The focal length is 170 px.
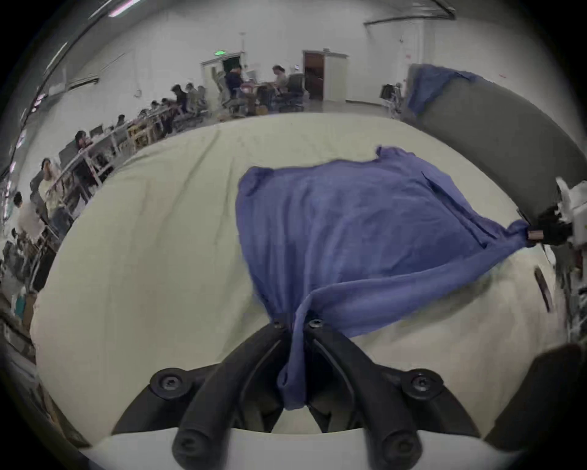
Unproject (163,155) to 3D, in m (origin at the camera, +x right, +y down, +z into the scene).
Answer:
(-0.565, -0.347, 0.565)

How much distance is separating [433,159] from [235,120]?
1043 millimetres

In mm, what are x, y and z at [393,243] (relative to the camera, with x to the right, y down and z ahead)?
(145, 12, 226)

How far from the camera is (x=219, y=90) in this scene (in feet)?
8.422

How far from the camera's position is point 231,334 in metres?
0.164

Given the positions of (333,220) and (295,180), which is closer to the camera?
(333,220)

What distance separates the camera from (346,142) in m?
0.518

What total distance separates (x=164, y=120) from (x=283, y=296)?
523.6 cm

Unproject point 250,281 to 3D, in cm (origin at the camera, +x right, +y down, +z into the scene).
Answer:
(-5.4, 5.6, 20.7)

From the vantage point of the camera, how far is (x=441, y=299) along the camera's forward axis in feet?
0.558

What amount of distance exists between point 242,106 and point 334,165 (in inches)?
153.42

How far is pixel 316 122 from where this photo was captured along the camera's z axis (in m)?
0.719

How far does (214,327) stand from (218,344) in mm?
20

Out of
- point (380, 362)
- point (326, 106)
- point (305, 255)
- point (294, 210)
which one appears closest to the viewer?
point (380, 362)

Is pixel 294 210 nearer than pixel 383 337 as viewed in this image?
No

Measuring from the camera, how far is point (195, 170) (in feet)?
1.359

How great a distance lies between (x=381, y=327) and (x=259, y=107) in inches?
160.15

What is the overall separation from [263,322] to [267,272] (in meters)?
0.059

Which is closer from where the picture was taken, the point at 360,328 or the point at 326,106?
the point at 360,328

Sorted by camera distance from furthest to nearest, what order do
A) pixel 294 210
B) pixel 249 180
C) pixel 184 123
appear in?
pixel 184 123, pixel 249 180, pixel 294 210

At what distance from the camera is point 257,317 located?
17.8 cm

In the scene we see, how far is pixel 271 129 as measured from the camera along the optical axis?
632 mm

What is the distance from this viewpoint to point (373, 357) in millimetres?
143
